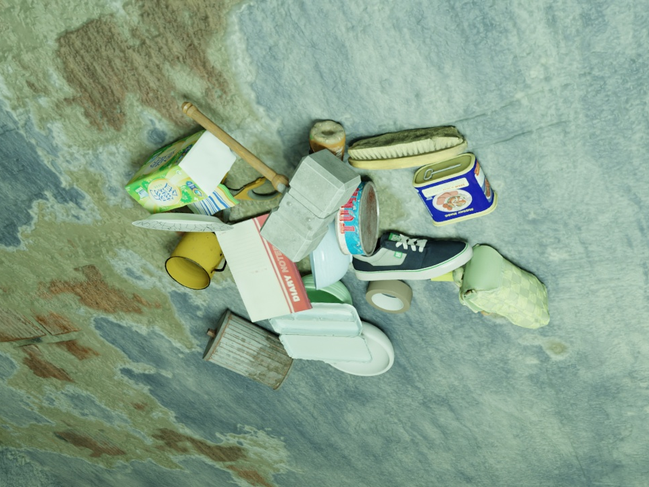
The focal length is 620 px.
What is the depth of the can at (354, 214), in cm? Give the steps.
Opposite edges: (363, 181), (361, 256)
Actual span ≈ 13.0 cm
Apparent span = √((363 − 361)² + (256 − 181)²) = 75 px
Depth = focal length × actual span ÷ apparent span = 620 × 13.0 ÷ 75 = 107.5 cm
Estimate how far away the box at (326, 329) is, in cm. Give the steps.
Opposite edges: (269, 322), (362, 326)
Actual span ≈ 19.8 cm
Apparent span = √((362 − 269)² + (326 − 322)²) = 93 px
Depth = focal length × actual span ÷ apparent span = 620 × 19.8 ÷ 93 = 132.0 cm
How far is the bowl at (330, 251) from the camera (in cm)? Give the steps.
Opposite edges: (331, 222), (317, 288)
Actual span ≈ 12.6 cm
Apparent span = √((331 − 317)² + (288 − 222)²) = 67 px
Depth = focal length × actual span ÷ apparent span = 620 × 12.6 ÷ 67 = 116.6 cm
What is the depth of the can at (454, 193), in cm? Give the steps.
Opposite edges: (422, 200), (488, 179)
Actual span ≈ 11.5 cm
Apparent span = √((488 − 422)² + (200 − 179)²) = 69 px
Depth = focal length × actual span ÷ apparent span = 620 × 11.5 ÷ 69 = 103.3 cm
